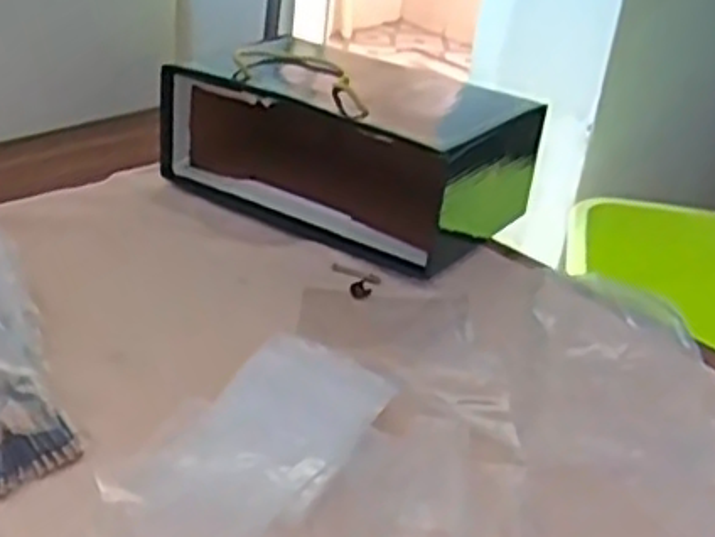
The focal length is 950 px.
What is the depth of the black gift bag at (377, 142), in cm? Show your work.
Opposite edges: (160, 95), (528, 200)
True size ≈ 32.0 cm
Size in the image = √((528 − 160)² + (200 − 95)²) = 383 px
Distance = focal length × true size / size in the image = 950 × 32.0 / 383 = 79.4 cm
